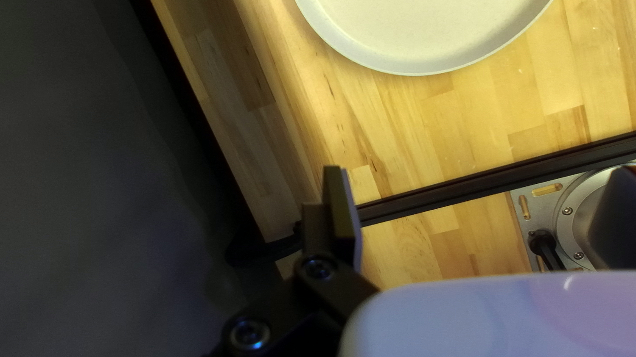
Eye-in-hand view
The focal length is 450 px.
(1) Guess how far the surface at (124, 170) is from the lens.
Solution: The camera is 0.486m from the surface at (124, 170).
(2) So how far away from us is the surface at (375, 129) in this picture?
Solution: Its depth is about 0.484m.
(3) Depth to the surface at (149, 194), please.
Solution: 0.508m, roughly.
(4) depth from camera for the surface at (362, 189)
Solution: 0.514m or so.
